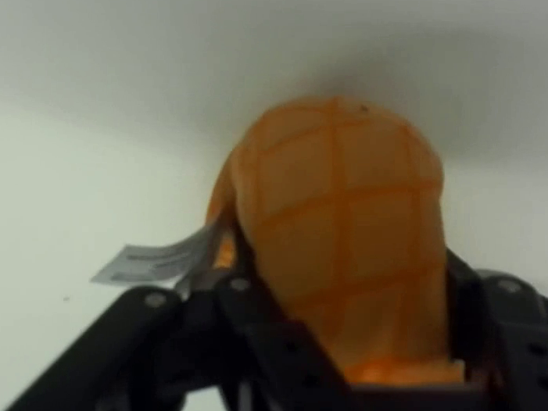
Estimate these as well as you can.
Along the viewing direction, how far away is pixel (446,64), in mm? Its depth is about 187mm.
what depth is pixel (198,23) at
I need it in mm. 185mm from the camera.
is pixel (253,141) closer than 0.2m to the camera Yes
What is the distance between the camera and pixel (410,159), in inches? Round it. Its depth is about 6in.
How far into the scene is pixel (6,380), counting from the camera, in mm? Close to 247mm.
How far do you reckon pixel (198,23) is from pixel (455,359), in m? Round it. Around 0.13m, point to point.
